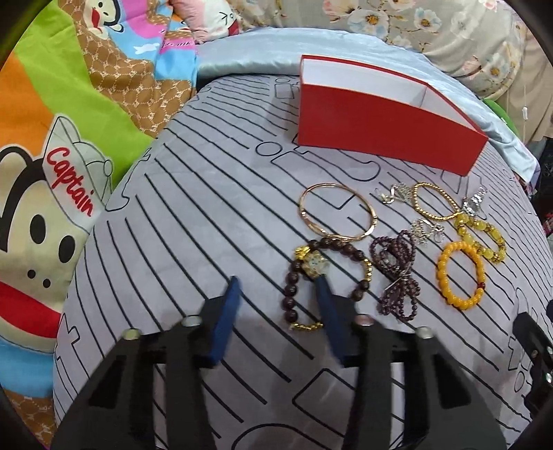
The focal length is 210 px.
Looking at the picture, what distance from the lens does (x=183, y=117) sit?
0.25 m

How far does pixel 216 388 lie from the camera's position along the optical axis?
0.294 feet

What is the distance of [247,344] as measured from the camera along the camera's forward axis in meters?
0.11

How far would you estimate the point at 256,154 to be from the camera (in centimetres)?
19.4

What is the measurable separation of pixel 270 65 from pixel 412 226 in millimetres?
376

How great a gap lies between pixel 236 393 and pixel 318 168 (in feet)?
0.60

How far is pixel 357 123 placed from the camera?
0.17 meters

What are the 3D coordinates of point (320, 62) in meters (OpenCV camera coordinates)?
(0.069, -0.257, 0.259)

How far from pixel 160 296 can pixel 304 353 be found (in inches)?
3.79

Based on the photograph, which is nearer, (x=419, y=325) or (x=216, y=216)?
(x=419, y=325)

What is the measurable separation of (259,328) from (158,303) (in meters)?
0.07

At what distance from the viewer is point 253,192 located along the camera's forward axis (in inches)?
6.58

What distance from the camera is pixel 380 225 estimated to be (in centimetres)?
15.2

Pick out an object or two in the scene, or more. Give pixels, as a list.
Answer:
- dark bead bracelet [292,277]

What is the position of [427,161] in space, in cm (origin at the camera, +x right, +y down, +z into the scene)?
(17.1, -7.2, 19.0)

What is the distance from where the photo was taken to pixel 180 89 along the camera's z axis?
31.7 cm

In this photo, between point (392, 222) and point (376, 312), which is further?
point (392, 222)

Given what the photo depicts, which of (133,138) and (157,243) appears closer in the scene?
(157,243)
